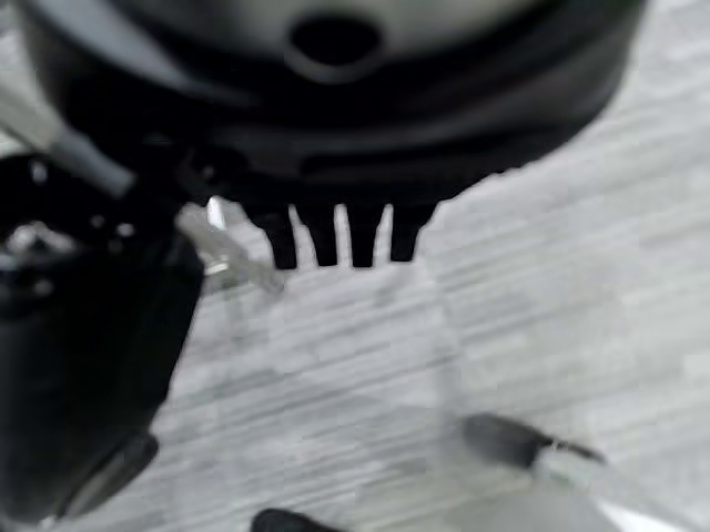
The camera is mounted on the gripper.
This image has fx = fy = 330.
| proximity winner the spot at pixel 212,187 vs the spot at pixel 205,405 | spot at pixel 212,187 |
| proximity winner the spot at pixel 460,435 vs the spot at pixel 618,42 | spot at pixel 618,42 |
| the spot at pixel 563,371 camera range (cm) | 53.1 |
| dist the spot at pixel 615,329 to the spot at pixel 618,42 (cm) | 59.8 |
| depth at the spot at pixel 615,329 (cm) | 52.7 |
